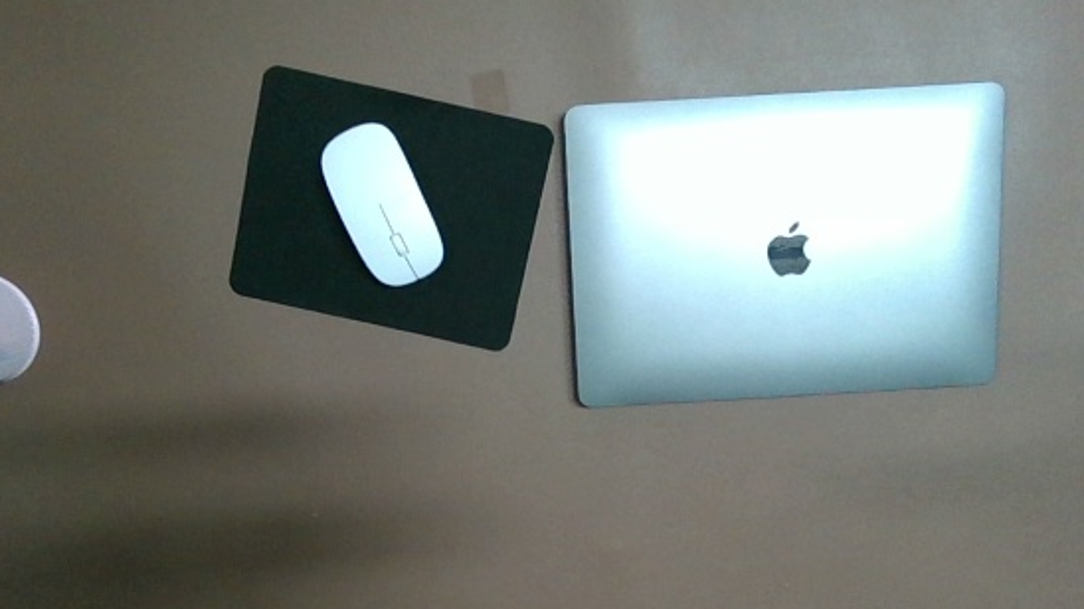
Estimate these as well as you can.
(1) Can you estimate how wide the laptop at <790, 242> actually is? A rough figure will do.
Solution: My estimate is 21 centimeters.
